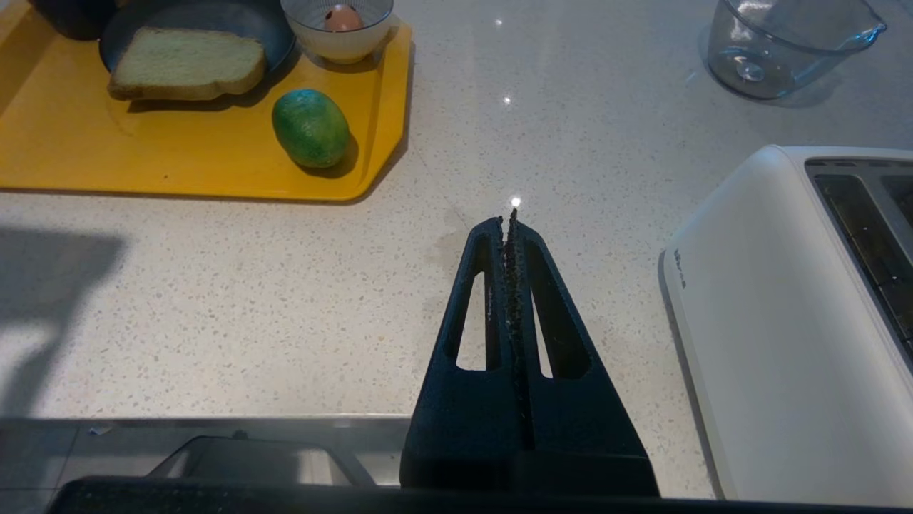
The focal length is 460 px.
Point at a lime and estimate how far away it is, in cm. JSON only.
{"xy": [309, 120], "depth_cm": 39.0}
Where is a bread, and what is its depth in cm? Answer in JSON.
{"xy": [182, 63], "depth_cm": 45.0}
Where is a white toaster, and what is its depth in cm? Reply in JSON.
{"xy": [787, 270], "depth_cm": 25.2}
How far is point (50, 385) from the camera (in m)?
0.326
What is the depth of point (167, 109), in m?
0.463
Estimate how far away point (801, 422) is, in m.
0.240
